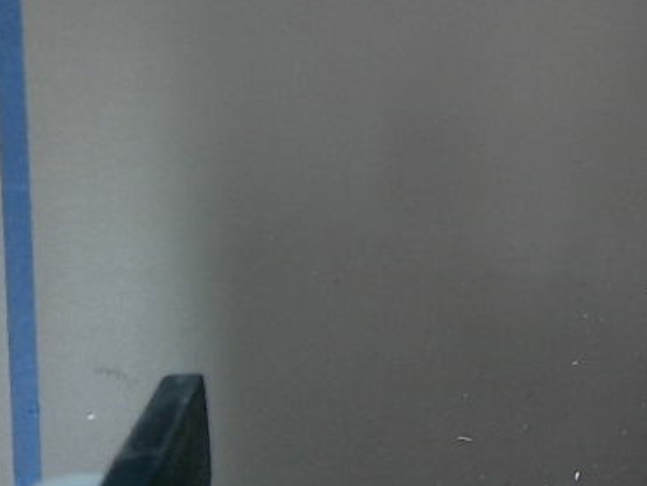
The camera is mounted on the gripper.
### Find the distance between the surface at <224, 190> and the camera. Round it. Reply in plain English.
The distance between the lens and the surface at <224, 190> is 28 centimeters.

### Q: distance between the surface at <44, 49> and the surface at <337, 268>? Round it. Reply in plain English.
From the surface at <44, 49> to the surface at <337, 268> it is 12 centimeters.

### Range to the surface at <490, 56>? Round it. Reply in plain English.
The distance between the camera and the surface at <490, 56> comes out to 27 centimeters.

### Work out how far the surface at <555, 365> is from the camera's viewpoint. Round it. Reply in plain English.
The photo places the surface at <555, 365> at a depth of 29 centimeters.

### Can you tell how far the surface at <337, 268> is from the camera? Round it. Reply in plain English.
The surface at <337, 268> is at a depth of 29 centimeters.

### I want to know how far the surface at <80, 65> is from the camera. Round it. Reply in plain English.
Relative to the camera, the surface at <80, 65> sits at a depth of 28 centimeters.

